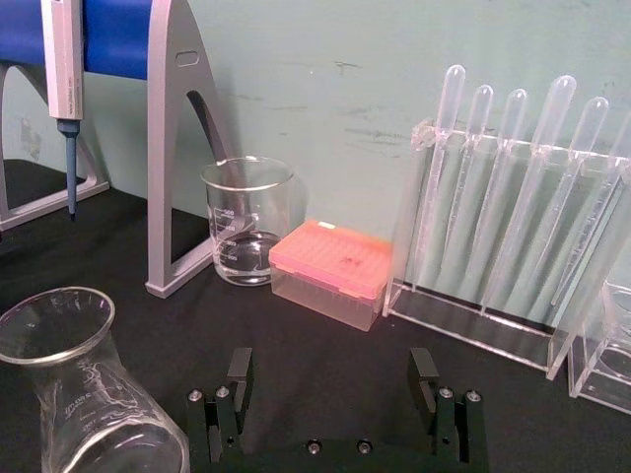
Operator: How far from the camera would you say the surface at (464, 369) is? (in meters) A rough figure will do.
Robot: 0.33
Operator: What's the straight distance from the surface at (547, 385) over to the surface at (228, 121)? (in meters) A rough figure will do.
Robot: 0.42
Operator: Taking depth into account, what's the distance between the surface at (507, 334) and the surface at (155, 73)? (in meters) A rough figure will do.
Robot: 0.40
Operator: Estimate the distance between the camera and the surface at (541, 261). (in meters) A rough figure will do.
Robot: 0.35
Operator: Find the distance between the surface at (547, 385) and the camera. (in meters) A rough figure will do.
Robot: 0.32
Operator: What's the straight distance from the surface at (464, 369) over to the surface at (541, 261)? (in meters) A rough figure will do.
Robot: 0.12
